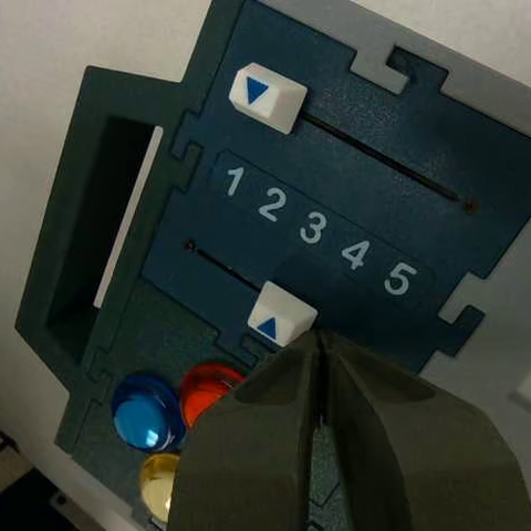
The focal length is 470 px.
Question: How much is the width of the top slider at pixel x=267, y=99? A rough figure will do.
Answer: 2 centimeters

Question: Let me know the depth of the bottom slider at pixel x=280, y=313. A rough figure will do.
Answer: 15 centimeters

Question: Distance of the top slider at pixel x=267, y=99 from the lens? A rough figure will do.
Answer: 12 centimeters

